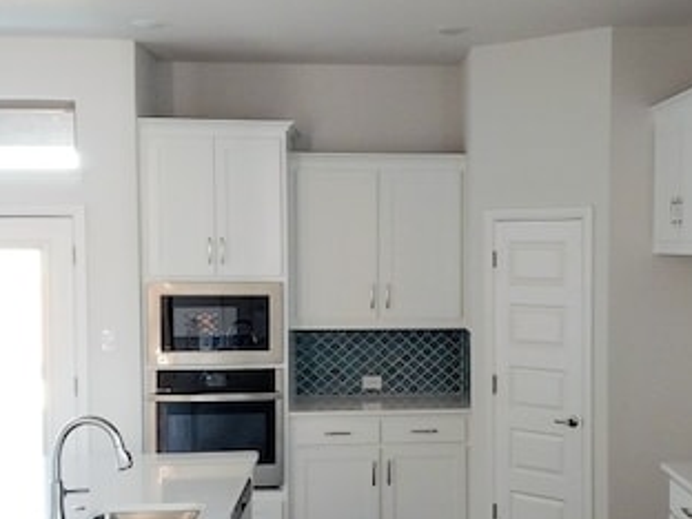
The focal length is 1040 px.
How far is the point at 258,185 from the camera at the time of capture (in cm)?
600

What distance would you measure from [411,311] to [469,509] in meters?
1.22

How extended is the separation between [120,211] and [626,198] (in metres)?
2.77

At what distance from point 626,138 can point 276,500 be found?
2811 mm

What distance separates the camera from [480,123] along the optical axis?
5.88 metres

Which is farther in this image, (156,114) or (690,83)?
(156,114)

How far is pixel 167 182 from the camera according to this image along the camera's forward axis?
5.97 m

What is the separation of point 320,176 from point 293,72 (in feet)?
2.63

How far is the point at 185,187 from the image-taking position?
235 inches

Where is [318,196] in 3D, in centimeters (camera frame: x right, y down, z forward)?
(-16, -37, 623)

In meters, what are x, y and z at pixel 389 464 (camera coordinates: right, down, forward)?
(0.25, 1.20, 6.01)

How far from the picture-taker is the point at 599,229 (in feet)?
17.5

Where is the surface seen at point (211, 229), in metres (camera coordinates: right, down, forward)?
(-0.75, -0.17, 5.97)

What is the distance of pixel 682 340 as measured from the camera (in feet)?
17.3

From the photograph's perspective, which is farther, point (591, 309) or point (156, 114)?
point (156, 114)

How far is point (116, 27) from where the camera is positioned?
558cm

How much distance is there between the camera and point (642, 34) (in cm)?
530

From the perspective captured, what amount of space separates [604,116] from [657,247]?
0.74 m

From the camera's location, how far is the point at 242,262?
19.7 feet

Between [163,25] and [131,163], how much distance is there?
0.82 m

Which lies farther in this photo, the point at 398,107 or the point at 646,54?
the point at 398,107
